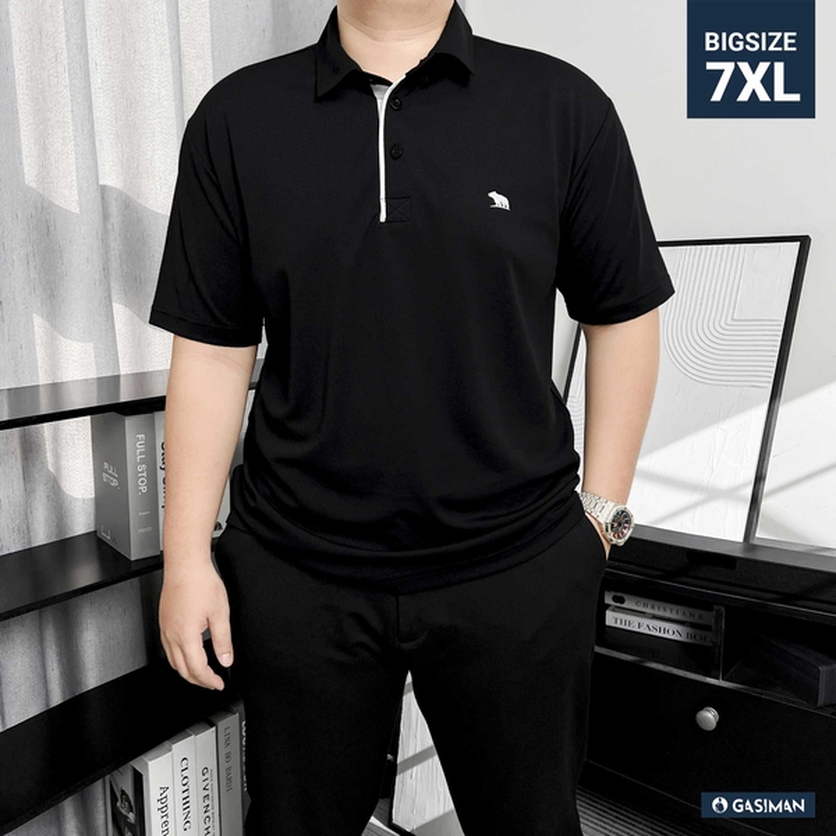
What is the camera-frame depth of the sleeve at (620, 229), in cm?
101.0
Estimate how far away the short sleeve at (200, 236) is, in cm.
101.0
